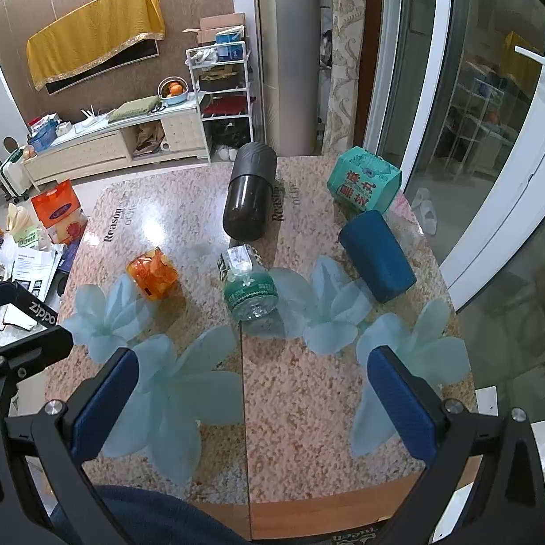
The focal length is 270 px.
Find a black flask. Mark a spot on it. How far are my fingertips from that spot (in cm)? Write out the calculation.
Where the fingertips would meet: at (257, 344), depth ≈ 12.9 cm
Black flask: at (249, 200), depth ≈ 39.1 cm
Forward = object depth − fingertip depth = 39.1 − 12.9 = 26.2 cm
Right of the fingertips ≈ -1.1 cm
Down from the fingertips ≈ -13.9 cm
Distance = √(forward² + right² + down²) = √(26.2² + (-1.1)² + (-13.9)²) = 29.7 cm
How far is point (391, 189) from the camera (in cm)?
38.7
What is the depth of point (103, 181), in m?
1.837
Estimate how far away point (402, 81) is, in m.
1.070
